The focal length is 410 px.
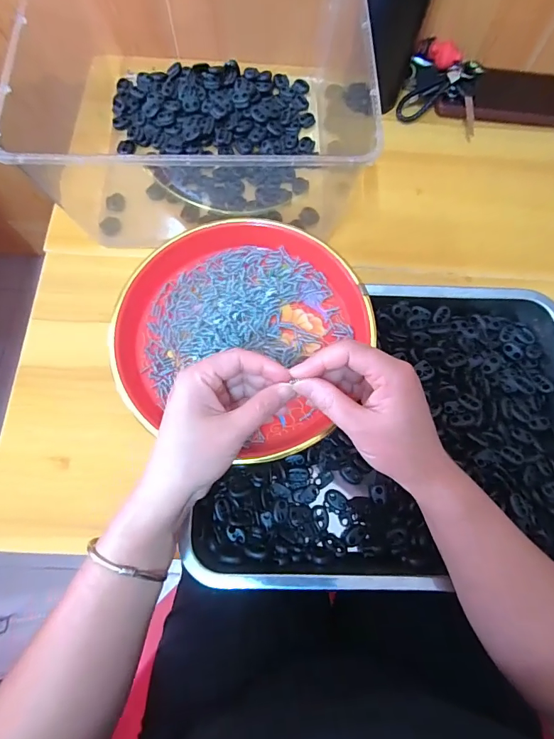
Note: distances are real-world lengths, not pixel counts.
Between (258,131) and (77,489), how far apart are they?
0.456m

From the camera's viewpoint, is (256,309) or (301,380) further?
(256,309)

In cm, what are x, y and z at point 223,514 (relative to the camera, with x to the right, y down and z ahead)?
(-4.6, 12.5, 35.5)

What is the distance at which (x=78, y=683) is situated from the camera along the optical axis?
0.809 ft

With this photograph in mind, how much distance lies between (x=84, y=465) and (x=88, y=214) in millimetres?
279

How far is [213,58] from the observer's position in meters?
0.568

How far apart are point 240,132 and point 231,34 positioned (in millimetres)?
152

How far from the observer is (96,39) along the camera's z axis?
0.569 metres

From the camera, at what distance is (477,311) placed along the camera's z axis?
0.418 metres

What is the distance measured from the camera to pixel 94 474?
39.7cm

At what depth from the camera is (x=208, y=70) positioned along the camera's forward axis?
1.797 ft

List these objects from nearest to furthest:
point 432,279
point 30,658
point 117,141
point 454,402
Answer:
point 30,658 → point 454,402 → point 432,279 → point 117,141

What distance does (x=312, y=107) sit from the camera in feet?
1.799

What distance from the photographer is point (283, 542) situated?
13.77 inches

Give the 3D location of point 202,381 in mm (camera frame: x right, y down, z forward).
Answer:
(-49, 8, 273)

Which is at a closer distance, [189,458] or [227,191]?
[189,458]

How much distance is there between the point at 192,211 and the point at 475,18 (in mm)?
454

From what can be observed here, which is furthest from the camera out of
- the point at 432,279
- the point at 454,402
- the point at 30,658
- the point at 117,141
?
the point at 117,141

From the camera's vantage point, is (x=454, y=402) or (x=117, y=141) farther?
(x=117, y=141)

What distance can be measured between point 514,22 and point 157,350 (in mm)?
618

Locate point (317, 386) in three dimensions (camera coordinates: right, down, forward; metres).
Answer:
(0.027, 0.012, 0.280)

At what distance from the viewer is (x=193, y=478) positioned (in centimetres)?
25.9

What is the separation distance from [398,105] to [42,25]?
1.681 feet
